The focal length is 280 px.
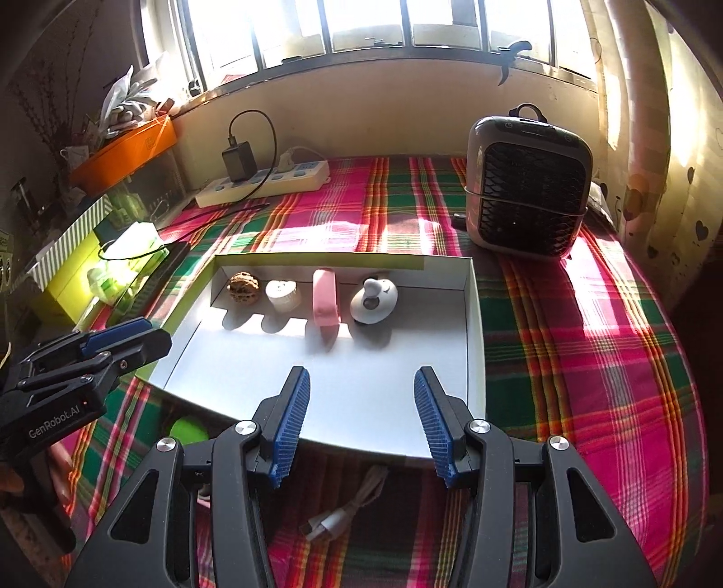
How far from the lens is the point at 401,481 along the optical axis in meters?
0.136

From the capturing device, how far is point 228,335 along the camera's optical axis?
223 mm

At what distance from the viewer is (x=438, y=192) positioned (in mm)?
355

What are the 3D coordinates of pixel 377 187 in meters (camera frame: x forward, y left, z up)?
(0.383, -0.026, 0.171)

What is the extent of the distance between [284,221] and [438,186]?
0.224 metres

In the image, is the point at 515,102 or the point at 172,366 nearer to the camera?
the point at 172,366

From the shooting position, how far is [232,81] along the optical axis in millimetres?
380

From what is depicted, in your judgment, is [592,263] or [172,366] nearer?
[172,366]

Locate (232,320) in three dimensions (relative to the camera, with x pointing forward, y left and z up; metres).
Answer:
(0.235, 0.116, -0.015)

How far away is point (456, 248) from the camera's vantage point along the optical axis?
0.876ft

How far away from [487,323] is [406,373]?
7.8 cm

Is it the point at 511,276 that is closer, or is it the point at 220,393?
the point at 220,393

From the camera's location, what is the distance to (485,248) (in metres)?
0.257

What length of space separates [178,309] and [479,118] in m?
0.535

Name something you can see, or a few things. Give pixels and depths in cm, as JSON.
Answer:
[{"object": "walnut", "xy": [243, 285], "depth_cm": 23.0}, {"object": "white capped bottle", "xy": [284, 293], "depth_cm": 22.2}, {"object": "white egg-shaped gadget", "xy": [374, 299], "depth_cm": 20.3}, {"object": "pink clip", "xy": [326, 301], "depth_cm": 20.6}, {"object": "shallow white box", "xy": [475, 326], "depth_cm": 16.9}, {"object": "green lid", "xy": [188, 430], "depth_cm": 13.8}]

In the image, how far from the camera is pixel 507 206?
20.6 centimetres

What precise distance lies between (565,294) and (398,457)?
0.692ft

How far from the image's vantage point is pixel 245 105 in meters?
0.414
